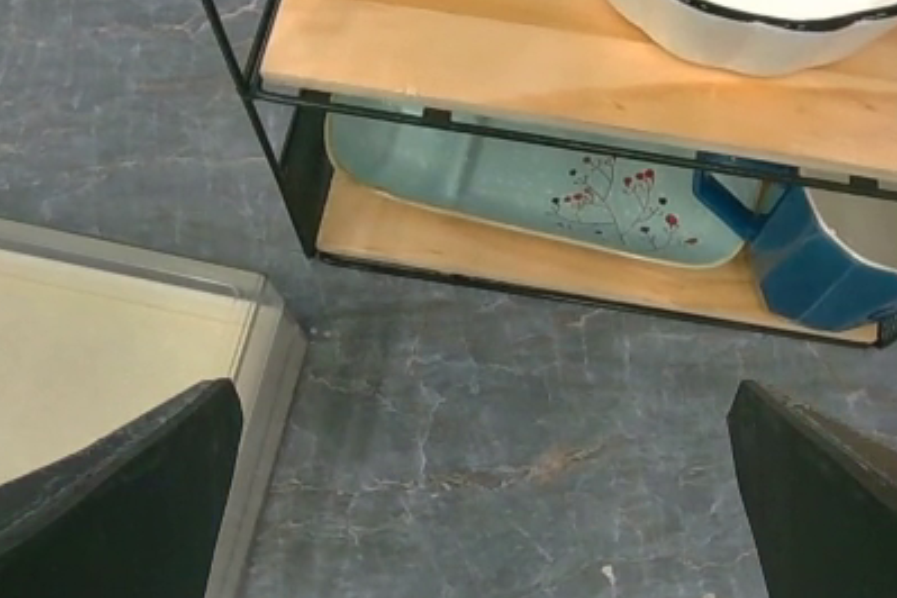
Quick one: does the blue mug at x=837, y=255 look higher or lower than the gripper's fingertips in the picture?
higher

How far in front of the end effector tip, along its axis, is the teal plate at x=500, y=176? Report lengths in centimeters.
around 24.7 cm

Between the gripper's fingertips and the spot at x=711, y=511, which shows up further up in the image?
the gripper's fingertips

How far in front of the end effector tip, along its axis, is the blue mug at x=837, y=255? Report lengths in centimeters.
around 14.3 cm

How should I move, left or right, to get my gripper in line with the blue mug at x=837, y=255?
right

